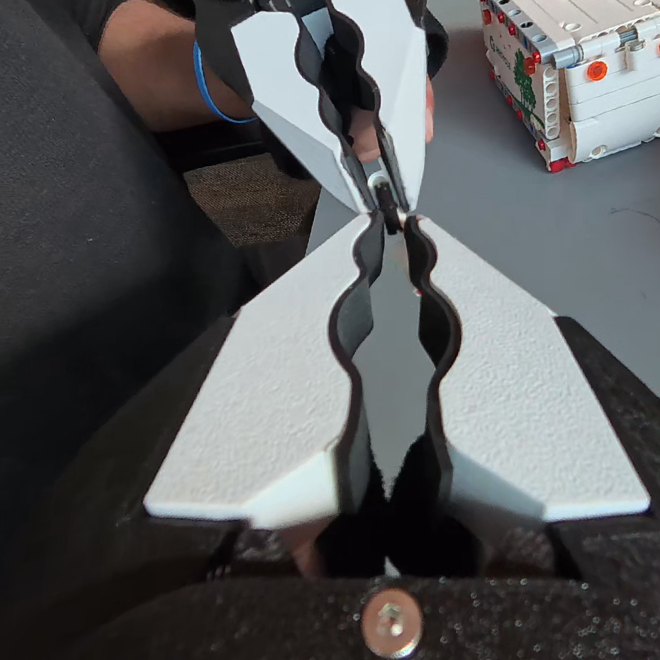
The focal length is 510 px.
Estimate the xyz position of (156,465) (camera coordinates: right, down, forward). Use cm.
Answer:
(-2.3, 1.7, 7.5)

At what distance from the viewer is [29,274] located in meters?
0.237

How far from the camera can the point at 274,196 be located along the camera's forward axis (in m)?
1.402

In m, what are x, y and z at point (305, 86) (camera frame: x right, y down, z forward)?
(-0.008, -0.083, 0.164)

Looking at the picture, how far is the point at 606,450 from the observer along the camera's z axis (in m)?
0.068

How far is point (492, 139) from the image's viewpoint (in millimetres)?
269

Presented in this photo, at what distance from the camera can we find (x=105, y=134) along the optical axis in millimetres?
273

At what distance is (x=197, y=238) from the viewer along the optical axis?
32.5cm

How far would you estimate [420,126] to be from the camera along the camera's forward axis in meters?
0.152

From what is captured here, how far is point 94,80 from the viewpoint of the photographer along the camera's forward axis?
0.950 ft

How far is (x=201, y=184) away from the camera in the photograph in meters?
1.520

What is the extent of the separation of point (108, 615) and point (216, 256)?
0.292 meters

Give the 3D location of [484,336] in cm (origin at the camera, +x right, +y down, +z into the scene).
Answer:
(2.8, 0.1, 8.8)
